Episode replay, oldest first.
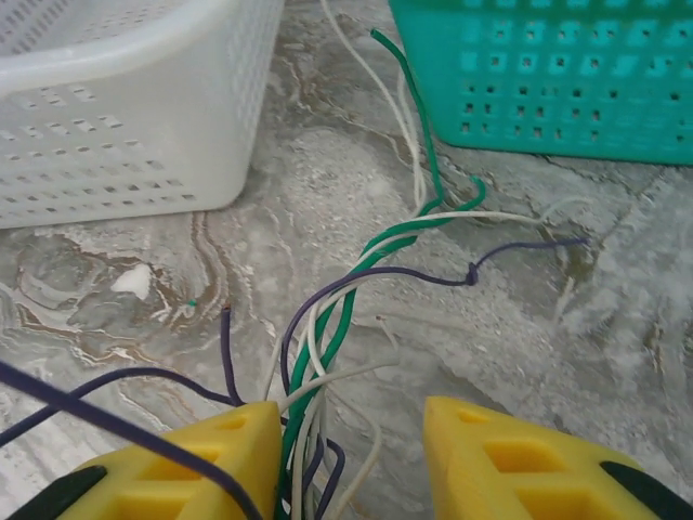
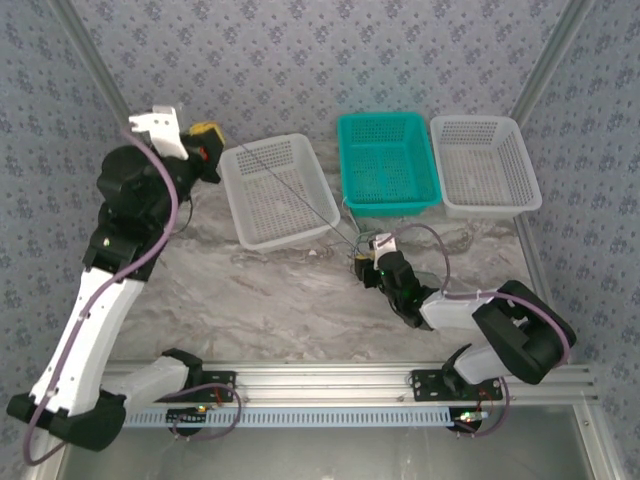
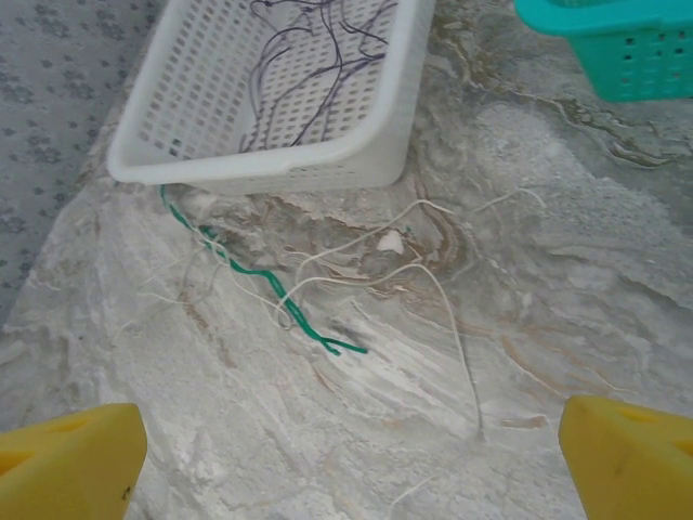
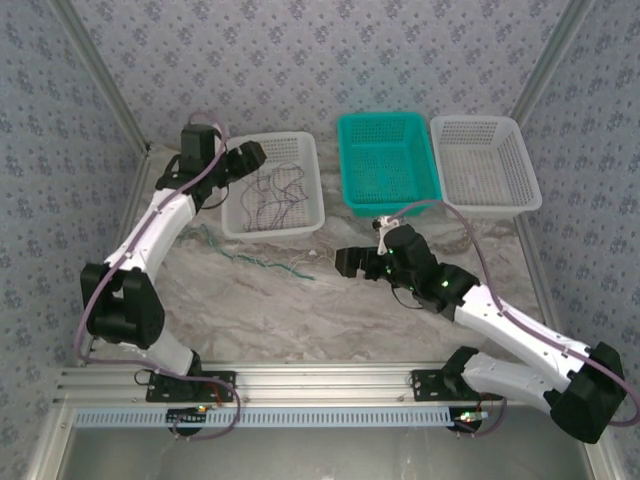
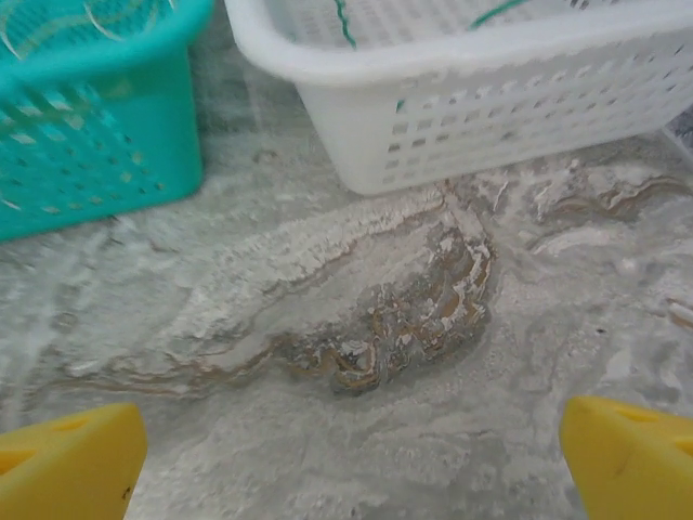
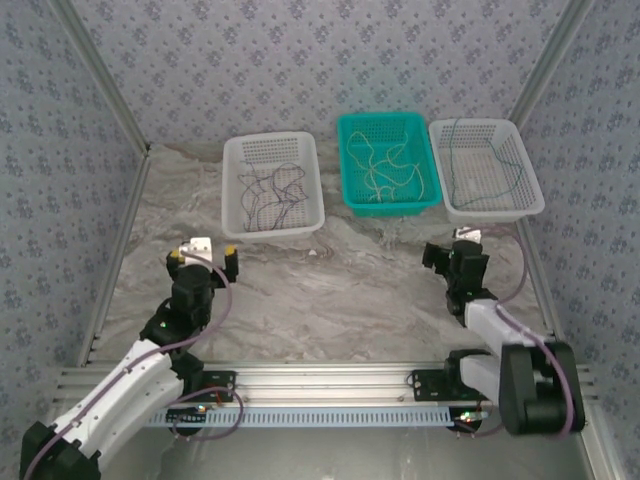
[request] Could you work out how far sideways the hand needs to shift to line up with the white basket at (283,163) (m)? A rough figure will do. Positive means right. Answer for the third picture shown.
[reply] -0.04
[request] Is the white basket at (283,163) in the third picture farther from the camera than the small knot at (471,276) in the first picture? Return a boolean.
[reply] true
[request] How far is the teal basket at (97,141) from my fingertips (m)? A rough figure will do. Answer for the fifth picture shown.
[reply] 0.15
